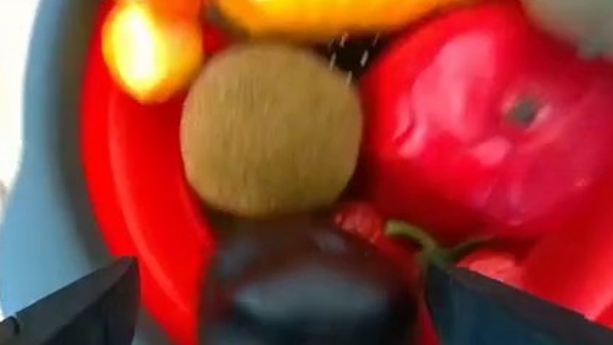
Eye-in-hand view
1. Toward the kiwi: must the red apple shift left or right in the frame?
A. left B. right
A
2. Compared with 7 centimetres, is the kiwi narrower?
A. Yes B. No
A
